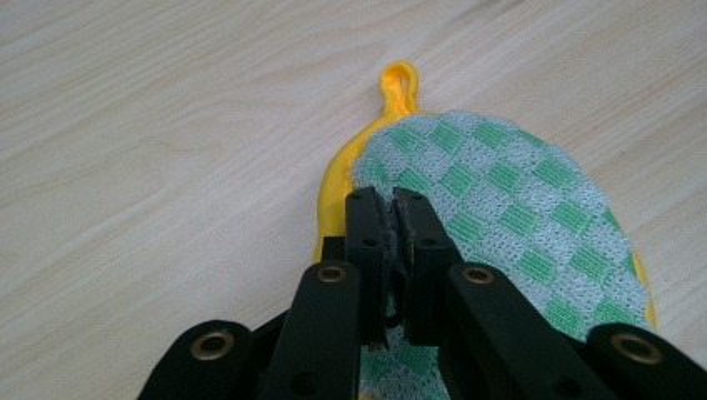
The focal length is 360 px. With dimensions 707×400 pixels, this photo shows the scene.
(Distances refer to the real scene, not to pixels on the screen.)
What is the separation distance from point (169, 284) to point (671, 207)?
20.8cm

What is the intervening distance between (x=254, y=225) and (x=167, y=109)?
0.081 m

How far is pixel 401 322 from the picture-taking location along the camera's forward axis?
0.291ft

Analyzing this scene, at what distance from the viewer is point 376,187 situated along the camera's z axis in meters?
0.123

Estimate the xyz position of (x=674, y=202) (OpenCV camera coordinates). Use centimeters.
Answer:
(12.8, 0.1, 14.3)

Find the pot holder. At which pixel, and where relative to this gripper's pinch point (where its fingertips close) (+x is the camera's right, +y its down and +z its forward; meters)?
(519,207), offset (0.044, -0.005, 0.004)

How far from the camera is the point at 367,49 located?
18.2cm

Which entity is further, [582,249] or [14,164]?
[14,164]

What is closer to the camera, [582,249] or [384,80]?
[582,249]

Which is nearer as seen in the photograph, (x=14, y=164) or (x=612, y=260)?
(x=612, y=260)

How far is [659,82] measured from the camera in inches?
6.30

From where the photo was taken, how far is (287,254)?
15.2 cm

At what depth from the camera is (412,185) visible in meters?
0.125

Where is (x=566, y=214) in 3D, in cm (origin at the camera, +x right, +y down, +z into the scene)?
(6.7, 0.4, 11.4)

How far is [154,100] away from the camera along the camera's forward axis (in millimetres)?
185

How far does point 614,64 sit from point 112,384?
0.256 m

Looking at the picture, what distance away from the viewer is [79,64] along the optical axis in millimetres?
199

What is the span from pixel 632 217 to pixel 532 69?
7.8 cm
